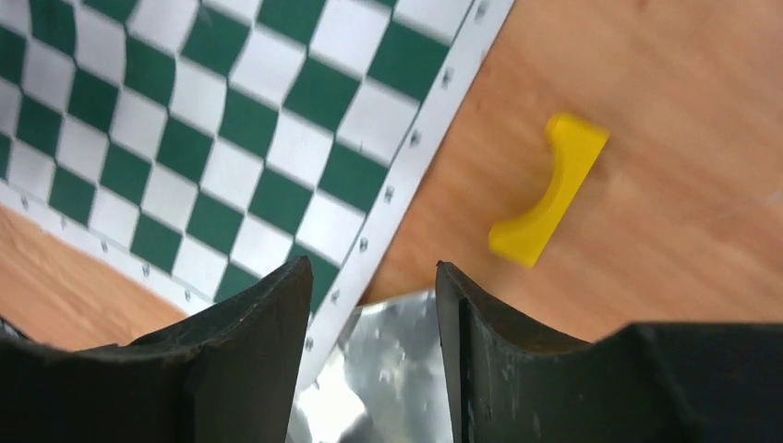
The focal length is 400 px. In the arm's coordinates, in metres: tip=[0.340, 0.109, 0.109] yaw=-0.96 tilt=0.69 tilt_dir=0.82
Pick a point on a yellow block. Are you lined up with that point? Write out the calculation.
Yellow block: at (520, 234)
Where the gripper would land if lowered vertically: (406, 217)
Error right in the image ≈ 0.062 m
Error up in the image ≈ -0.003 m
Image right, in the arm's axes = (cos(yaw), sin(yaw)) = (cos(-0.96), sin(-0.96)) = (0.574, -0.819)
Image up, in the arm's axes = (-sin(yaw), cos(yaw)) = (0.819, 0.574)
Move = error right * image right + error up * image up = 0.062 * (0.574, -0.819) + (-0.003) * (0.819, 0.574) = (0.033, -0.052) m
Target = tip + move = (0.340, 0.109) + (0.033, -0.052) = (0.373, 0.057) m
Length of the move = sqrt(0.033^2 + (-0.052)^2) = 0.062 m
Lined up (within 0.02 m)? 0.062 >= 0.02, so no
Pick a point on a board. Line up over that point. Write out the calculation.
Board: at (223, 126)
Where the gripper would land if lowered vertically: (406, 217)
Error right in the image ≈ -0.117 m
Error up in the image ≈ 0.055 m
Image right, in the arm's axes = (cos(yaw), sin(yaw)) = (cos(-0.96), sin(-0.96)) = (0.574, -0.819)
Image up, in the arm's axes = (-sin(yaw), cos(yaw)) = (0.819, 0.574)
Move = error right * image right + error up * image up = -0.117 * (0.574, -0.819) + 0.055 * (0.819, 0.574) = (-0.022, 0.127) m
Target = tip + move = (0.340, 0.109) + (-0.022, 0.127) = (0.318, 0.236) m
Length of the move = sqrt((-0.022)^2 + 0.127^2) = 0.129 m
Already lined up (within 0.02 m)? 0.129 >= 0.02, so no
